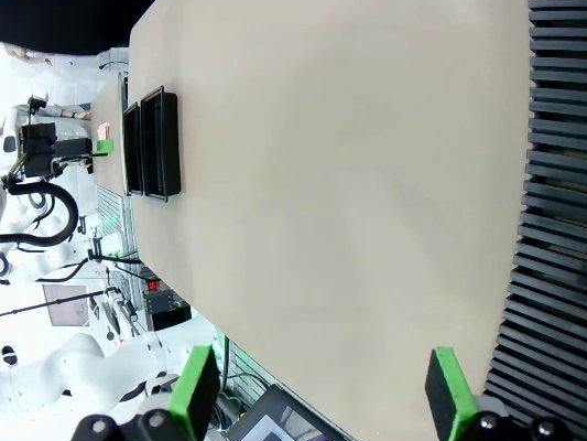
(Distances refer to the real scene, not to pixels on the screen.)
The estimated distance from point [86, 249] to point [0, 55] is 221 cm.
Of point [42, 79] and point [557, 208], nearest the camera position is point [557, 208].
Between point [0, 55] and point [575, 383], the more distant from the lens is point [0, 55].
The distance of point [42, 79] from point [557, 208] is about 364 cm.
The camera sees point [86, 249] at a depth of 178 cm.
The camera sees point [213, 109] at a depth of 51 cm.
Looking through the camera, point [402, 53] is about 25 cm away.
